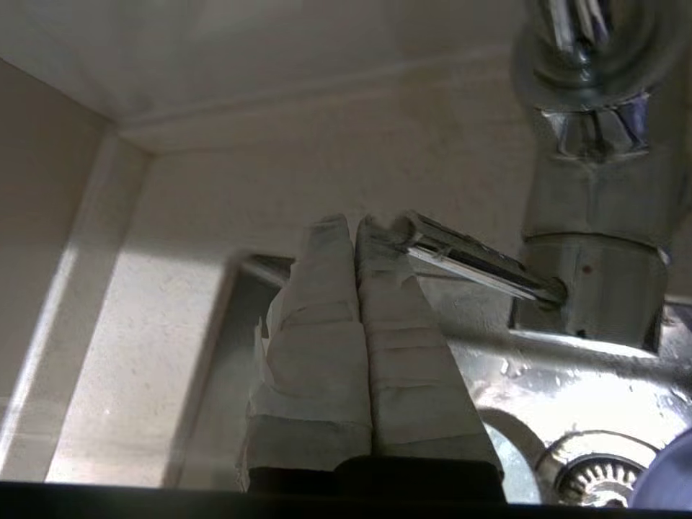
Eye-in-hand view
Depth of the spot at (624, 456) from the viewer? A rough figure will do. From where the picture was taken, the spot at (624, 456) is about 364 millimeters away.
Can you tell how far the spot at (626, 424) is from the camera? A rough figure will do. Judging by eye, the spot at (626, 424) is 368 millimeters from the camera.
depth check: the spot at (670, 434) beyond the spot at (146, 176)? no
Measure the straight-line distance from the spot at (522, 409) to the spot at (87, 202). A rough figure will do. Going straight from the spot at (522, 409) to the spot at (87, 202) covers 475 millimeters.
Which is further into the scene, the spot at (87, 202) or the spot at (522, 409)? Between the spot at (87, 202) and the spot at (522, 409), the one lying at greater depth is the spot at (87, 202).
distance from camera to the spot at (107, 199)? A rough figure will do. The camera's distance to the spot at (107, 199) comes out to 485 millimeters.
